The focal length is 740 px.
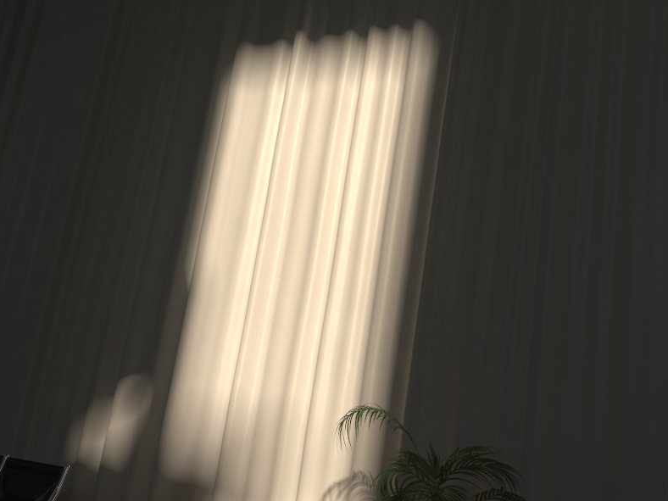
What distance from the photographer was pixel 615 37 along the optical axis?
5.04 m

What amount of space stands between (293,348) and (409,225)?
3.99ft

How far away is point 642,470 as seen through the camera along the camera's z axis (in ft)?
13.5

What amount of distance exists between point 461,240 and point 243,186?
6.34 ft

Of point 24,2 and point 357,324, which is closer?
point 357,324

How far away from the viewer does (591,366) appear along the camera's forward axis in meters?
4.41

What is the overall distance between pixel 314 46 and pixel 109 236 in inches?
92.9

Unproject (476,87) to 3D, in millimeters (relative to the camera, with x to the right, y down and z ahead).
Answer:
(1020, -1150, 5423)

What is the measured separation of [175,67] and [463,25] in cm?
269

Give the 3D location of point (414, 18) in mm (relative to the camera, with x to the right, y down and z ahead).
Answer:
(614, -1753, 5869)

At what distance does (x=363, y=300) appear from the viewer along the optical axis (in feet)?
17.3

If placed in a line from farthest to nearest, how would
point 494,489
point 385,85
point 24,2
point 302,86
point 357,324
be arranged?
point 24,2, point 302,86, point 385,85, point 357,324, point 494,489

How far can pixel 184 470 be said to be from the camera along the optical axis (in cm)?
547

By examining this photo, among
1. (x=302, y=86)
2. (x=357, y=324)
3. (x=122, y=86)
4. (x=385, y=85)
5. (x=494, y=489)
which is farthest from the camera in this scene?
(x=122, y=86)

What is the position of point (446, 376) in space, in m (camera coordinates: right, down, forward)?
(0.74, 0.83, 4.81)

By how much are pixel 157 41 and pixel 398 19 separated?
7.82ft

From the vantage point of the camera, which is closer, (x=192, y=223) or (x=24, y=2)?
(x=192, y=223)

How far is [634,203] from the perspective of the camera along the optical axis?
460cm

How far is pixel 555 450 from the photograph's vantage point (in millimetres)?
4332

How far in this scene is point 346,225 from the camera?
18.0ft

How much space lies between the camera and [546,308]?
467 centimetres

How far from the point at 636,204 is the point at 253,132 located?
3084mm

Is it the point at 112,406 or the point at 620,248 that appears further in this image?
the point at 112,406
